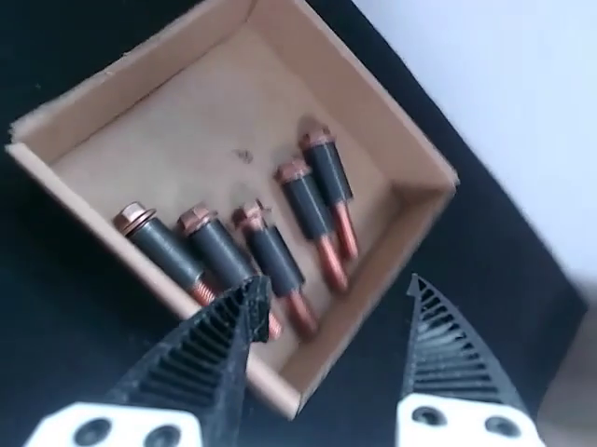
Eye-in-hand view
> The surface at (x=312, y=45) — depth?
[a] 53.5cm
[b] 246.8cm
[c] 114.9cm
[d] 24.9cm
[d]
> What's the z-distance of the open box @ (x=374, y=101) from the camera?
[a] 25.1cm
[b] 49.4cm
[c] 12.8cm
[d] 97.1cm
[a]
> depth from camera for the surface at (x=316, y=240)
[a] 13.9cm
[b] 25.2cm
[c] 4.3cm
[d] 7.7cm
[b]
> How much is the distance from the surface at (x=65, y=36) to the open box @ (x=374, y=101)?
[a] 11.8cm
[b] 17.2cm
[b]
